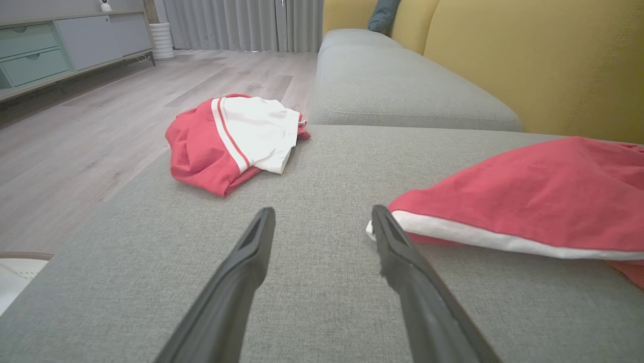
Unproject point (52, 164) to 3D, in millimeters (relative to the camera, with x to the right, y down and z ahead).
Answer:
(-1179, -121, 1015)

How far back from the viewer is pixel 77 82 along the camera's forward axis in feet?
6.58

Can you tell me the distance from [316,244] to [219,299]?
155 mm

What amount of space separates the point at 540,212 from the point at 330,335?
0.626 ft

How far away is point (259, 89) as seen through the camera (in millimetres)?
1890

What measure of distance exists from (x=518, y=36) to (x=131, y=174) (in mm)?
1430

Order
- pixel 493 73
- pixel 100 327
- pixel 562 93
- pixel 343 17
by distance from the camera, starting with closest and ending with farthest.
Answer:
pixel 100 327 < pixel 562 93 < pixel 493 73 < pixel 343 17

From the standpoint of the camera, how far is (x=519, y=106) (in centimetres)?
68.2

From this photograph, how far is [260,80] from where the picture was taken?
2.12 metres

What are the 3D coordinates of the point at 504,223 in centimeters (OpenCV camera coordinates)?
(14.6, 2.5, 19.2)

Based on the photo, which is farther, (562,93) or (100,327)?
(562,93)

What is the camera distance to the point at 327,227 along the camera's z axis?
0.759 feet

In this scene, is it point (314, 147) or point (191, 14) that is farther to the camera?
point (191, 14)

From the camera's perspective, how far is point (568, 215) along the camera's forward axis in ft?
0.61

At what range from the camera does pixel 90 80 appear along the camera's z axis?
2056 mm

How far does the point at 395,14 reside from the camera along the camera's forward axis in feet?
6.62

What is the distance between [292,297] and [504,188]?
0.641 ft

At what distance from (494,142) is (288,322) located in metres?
0.40

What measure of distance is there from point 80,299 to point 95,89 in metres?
2.46

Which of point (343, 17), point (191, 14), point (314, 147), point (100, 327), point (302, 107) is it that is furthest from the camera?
point (191, 14)

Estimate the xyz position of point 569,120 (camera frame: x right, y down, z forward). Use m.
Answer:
(0.592, -0.171, 0.558)

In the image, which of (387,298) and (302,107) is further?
(302,107)

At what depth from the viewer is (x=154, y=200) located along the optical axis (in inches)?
10.71
